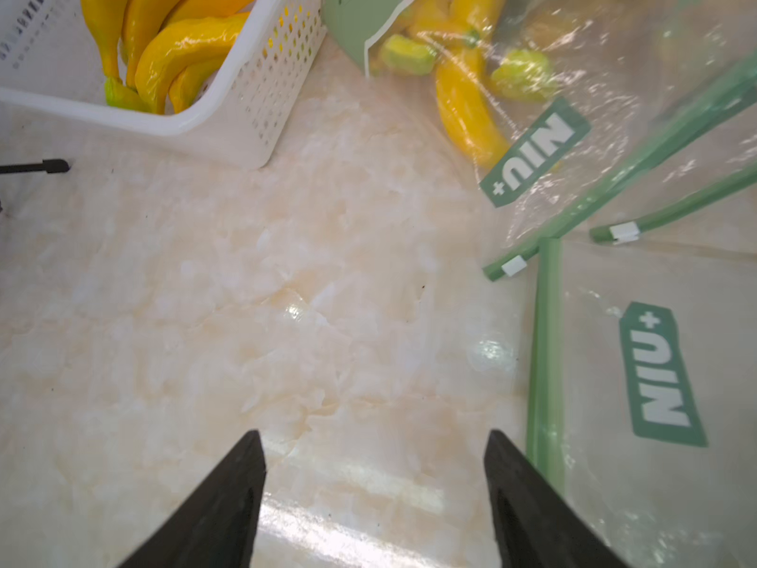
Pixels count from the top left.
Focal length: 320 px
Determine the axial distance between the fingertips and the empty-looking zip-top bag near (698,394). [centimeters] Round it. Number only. 8
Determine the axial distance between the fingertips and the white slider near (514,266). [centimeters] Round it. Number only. 15
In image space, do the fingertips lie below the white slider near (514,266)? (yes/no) yes
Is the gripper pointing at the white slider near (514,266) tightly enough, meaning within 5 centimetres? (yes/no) no
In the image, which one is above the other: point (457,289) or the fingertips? point (457,289)
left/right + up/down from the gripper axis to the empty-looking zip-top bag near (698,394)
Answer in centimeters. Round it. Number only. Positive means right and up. (19, -6)
